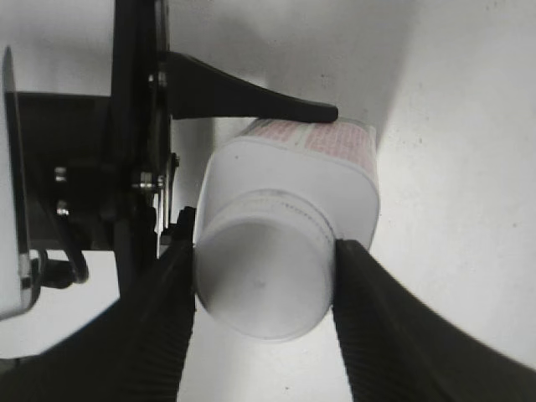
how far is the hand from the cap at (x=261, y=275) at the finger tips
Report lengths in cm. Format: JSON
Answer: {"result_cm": 1.1}
